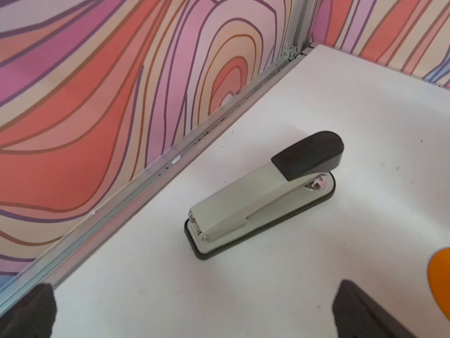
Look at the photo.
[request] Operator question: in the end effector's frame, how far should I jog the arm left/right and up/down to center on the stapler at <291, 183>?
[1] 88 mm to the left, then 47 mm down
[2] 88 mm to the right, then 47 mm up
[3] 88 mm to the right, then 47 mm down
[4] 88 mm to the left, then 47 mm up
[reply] 3
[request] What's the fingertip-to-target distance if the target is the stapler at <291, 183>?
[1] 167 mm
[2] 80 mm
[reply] 1
